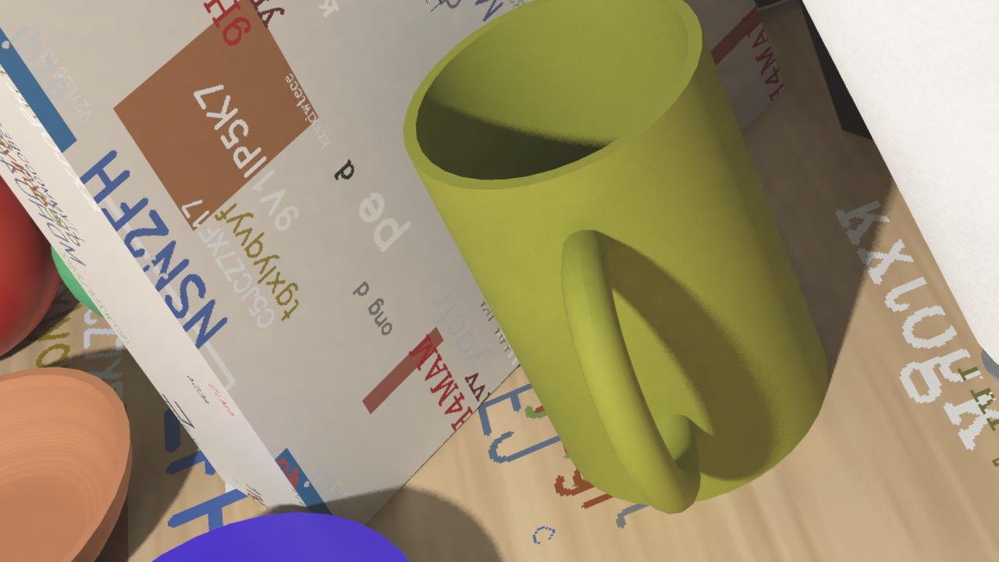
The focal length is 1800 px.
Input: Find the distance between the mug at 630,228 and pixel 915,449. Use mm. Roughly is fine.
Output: 93 millimeters
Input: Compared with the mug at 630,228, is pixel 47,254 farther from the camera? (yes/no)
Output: Yes
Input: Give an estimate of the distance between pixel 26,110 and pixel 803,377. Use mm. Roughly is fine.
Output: 186 millimeters
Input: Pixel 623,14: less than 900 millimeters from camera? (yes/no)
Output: Yes
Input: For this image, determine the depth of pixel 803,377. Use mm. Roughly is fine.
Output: 422 millimeters
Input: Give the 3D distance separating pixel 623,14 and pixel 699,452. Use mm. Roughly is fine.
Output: 102 millimeters
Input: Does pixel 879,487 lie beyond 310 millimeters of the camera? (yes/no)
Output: Yes
